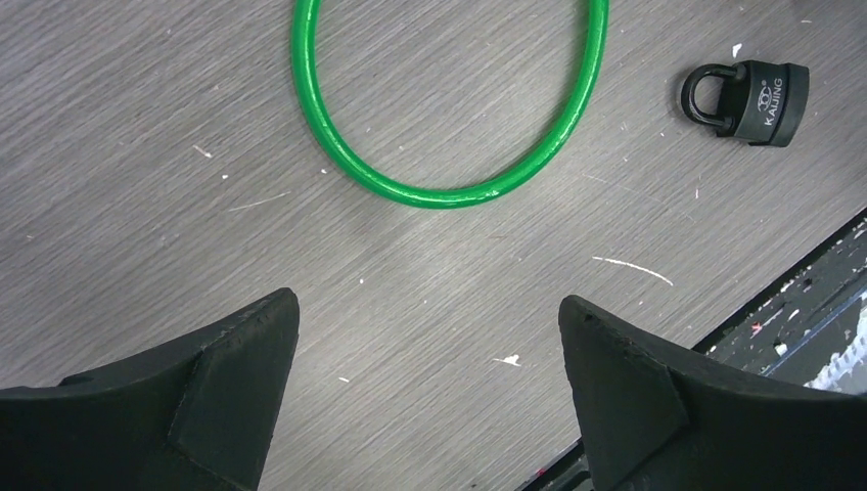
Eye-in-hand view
Along the approach vector, what's the offset from the TCP to the hose (cm)? No need to be exact. Tell me briefly. 12 centimetres more.
Let me know the depth of the matt black padlock. Use cm. No need to be exact. Tell me briefly. 30 centimetres.
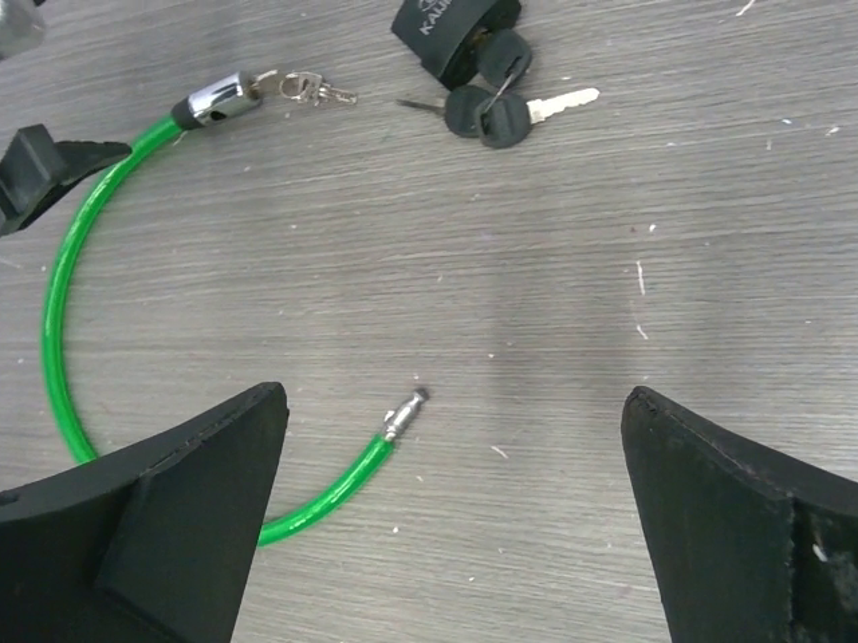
Along the approach vector, what's the offset from the TCP to the small dark metal key near <504, 56> (cm)? No need to be exact. Tell me briefly. 21 centimetres more.
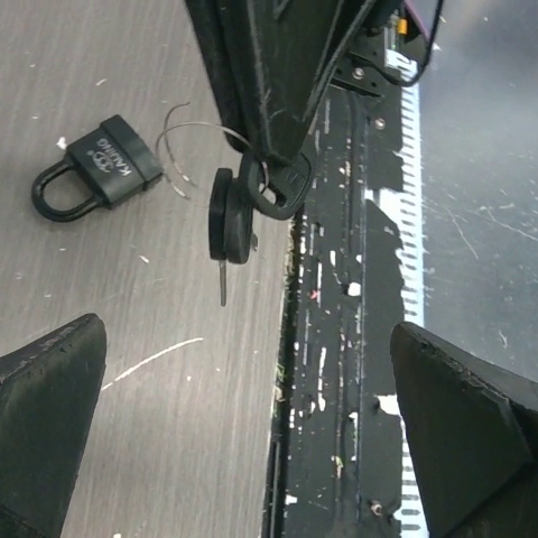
Along the approach vector, what's the offset from the TCP to the matt black padlock near <109, 157> (cm)? No need to be exact. Tell me briefly. 20 centimetres more.
